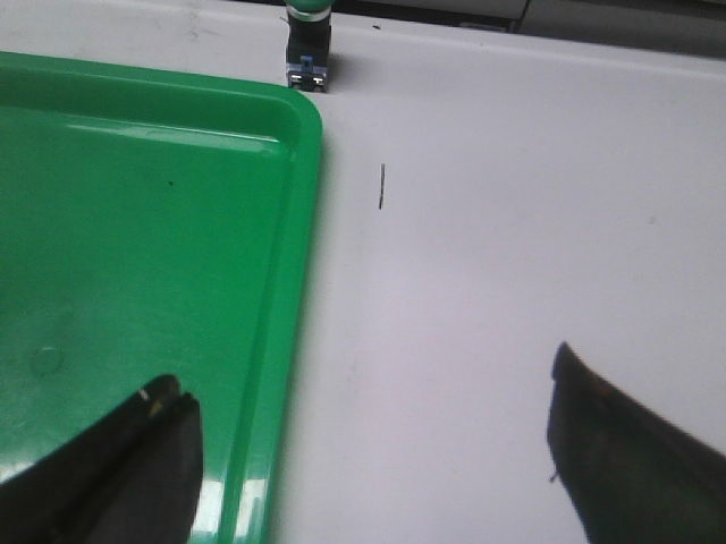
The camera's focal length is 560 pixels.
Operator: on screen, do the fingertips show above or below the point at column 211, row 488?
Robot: Above.
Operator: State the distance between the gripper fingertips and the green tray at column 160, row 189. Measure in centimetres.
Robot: Around 28.8 cm.
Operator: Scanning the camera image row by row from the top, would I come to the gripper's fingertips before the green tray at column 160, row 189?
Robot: No.
